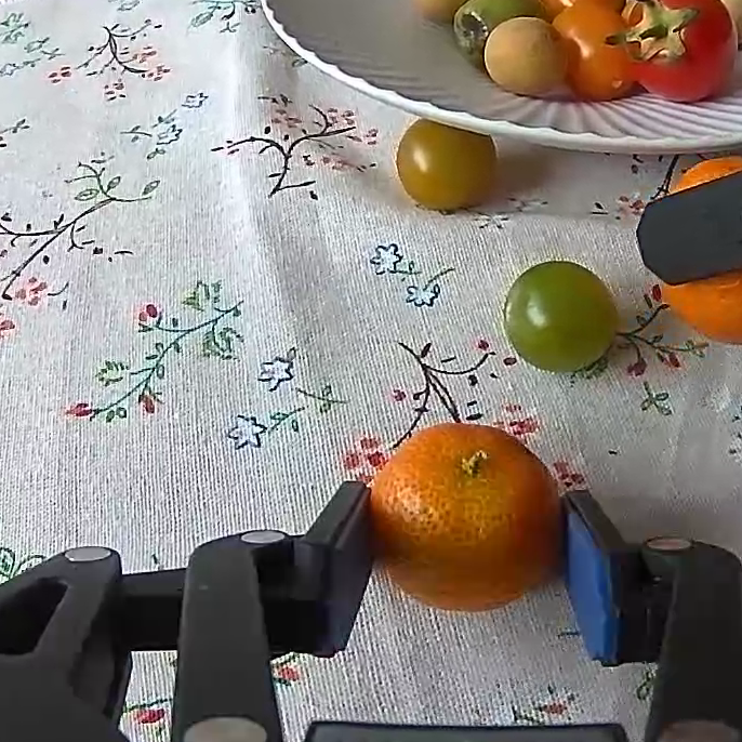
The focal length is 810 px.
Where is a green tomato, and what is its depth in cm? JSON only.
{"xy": [558, 316], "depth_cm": 18.4}
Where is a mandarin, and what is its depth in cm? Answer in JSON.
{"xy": [465, 520], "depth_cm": 13.0}
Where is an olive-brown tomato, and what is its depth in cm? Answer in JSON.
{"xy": [445, 163], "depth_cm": 21.8}
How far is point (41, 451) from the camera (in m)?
0.173
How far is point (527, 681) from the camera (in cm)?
14.6
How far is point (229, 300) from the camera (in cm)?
20.5
